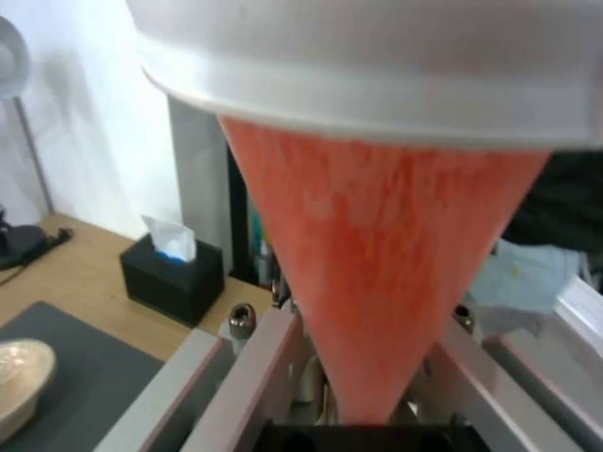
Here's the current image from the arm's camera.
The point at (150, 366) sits 60.7 cm from the camera.
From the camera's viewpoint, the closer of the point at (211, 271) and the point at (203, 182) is the point at (211, 271).
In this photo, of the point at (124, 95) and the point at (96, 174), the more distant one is the point at (96, 174).
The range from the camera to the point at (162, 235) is 68.1 cm.
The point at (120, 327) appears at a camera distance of 67.8 cm.
